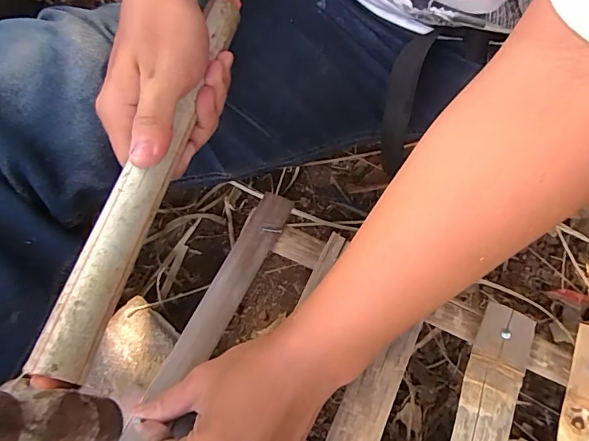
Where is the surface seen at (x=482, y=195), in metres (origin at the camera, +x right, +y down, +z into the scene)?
(0.088, -0.012, 0.205)

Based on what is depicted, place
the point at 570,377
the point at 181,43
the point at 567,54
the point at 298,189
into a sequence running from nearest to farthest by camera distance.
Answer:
the point at 567,54, the point at 181,43, the point at 570,377, the point at 298,189

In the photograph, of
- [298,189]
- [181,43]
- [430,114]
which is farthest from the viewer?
[298,189]

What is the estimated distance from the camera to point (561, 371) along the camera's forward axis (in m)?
0.328

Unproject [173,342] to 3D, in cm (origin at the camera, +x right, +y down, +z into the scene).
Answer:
(-9.2, 9.2, 34.7)

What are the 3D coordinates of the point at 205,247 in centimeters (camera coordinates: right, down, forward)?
(-8.6, 2.5, 44.2)

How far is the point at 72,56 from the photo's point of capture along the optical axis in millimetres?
302

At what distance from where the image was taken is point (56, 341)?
0.660 feet

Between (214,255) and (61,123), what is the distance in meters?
0.187

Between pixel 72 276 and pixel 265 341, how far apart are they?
0.380 ft

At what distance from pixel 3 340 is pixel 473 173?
12.68 inches

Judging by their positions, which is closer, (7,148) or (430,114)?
(7,148)

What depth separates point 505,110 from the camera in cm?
20.5

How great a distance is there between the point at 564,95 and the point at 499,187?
47mm

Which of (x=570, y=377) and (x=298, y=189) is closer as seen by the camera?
(x=570, y=377)

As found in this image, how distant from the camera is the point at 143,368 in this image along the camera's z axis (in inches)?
13.21

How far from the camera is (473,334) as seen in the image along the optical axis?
335mm

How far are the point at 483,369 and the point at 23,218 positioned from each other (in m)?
0.335

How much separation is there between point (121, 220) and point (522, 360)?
286mm

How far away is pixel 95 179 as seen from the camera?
0.316m

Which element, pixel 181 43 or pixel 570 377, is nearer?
pixel 181 43

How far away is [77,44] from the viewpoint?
30.3cm

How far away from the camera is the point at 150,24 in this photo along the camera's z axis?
0.794ft
